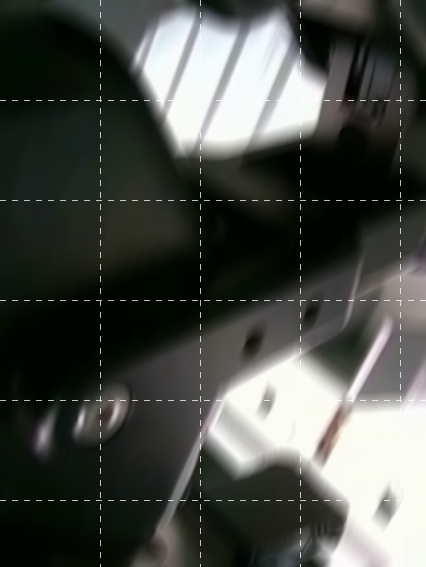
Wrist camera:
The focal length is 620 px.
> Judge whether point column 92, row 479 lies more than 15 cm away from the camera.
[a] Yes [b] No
b
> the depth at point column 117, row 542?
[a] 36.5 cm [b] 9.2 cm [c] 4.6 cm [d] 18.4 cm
b
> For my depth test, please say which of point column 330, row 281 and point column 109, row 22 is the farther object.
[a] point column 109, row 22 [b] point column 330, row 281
b
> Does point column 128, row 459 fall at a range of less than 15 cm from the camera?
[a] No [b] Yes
b
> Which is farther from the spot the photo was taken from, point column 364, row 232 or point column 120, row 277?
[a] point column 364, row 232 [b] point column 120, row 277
a
